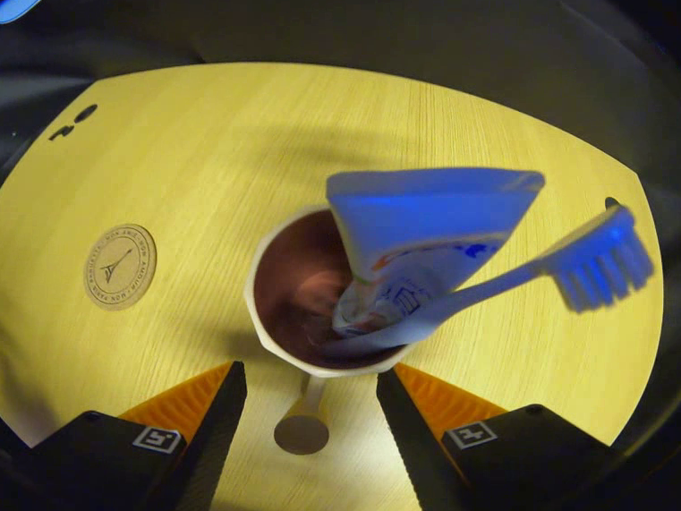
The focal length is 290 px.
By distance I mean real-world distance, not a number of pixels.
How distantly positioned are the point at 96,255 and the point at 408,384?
282mm

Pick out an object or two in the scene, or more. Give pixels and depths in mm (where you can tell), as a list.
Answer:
- round cork coaster (119, 266): 198 mm
- wooden desktop (197, 144): 253 mm
- white toothpaste tube (425, 220)
- toothbrush (595, 262)
- cream cup (266, 339)

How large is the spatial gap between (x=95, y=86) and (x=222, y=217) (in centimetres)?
55.9

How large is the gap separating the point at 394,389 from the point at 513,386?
141 mm

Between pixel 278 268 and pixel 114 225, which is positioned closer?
pixel 278 268

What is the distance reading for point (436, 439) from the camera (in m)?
0.073

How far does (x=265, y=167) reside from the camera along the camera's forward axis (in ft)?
0.796

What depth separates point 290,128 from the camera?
26.3 cm

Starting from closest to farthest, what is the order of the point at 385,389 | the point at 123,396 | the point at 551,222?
1. the point at 385,389
2. the point at 123,396
3. the point at 551,222

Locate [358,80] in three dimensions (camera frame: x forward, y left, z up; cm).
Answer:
(30.0, -3.0, 24.7)

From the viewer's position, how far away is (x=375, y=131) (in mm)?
265

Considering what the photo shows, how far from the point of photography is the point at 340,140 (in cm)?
25.8

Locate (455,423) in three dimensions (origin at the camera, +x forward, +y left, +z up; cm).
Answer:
(8.2, -4.4, -6.9)

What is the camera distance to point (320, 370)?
0.327 ft

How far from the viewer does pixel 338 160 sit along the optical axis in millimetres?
249

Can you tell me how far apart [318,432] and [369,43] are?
0.379 meters

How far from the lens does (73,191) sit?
0.750ft

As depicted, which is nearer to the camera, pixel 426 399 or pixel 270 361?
pixel 426 399
